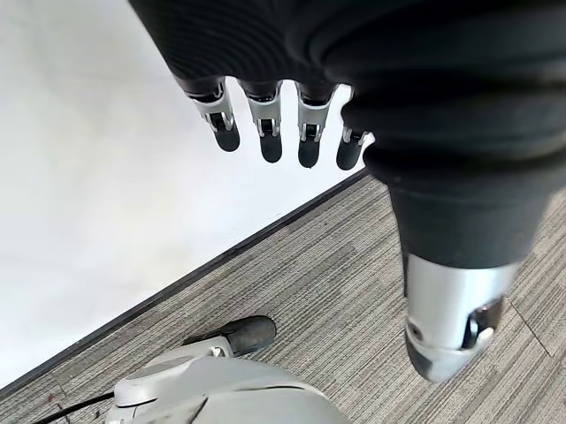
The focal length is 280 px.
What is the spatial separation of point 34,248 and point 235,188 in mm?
245

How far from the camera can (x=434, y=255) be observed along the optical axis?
6.1 cm

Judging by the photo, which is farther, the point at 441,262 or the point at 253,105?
the point at 253,105

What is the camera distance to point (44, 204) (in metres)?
0.26

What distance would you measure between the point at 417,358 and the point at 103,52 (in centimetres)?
26.5

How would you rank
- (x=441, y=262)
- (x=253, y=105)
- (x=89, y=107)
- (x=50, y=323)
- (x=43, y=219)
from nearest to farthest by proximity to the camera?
(x=441, y=262) → (x=253, y=105) → (x=89, y=107) → (x=43, y=219) → (x=50, y=323)

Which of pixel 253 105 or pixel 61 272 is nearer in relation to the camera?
pixel 253 105

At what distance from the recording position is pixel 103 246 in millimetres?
350

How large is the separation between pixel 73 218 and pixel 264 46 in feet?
1.03

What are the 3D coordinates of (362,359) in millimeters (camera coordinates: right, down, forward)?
(158, 283, 592)

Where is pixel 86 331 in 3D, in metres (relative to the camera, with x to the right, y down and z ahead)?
(-0.359, 0.186, 0.490)

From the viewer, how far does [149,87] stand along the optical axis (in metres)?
0.23

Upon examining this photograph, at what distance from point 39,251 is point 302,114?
0.32 metres

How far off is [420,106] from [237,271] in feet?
1.86

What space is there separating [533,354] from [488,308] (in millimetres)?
895

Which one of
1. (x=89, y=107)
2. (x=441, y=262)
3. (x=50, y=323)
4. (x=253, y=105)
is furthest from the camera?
(x=50, y=323)

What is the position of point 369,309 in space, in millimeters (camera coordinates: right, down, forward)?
(183, 187, 626)

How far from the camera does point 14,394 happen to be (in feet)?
1.52

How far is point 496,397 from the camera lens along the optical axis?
63.1cm

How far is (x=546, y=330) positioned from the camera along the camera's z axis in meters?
0.71

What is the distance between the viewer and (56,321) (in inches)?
16.28

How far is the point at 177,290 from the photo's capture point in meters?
0.55

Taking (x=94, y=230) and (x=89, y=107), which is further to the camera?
(x=94, y=230)
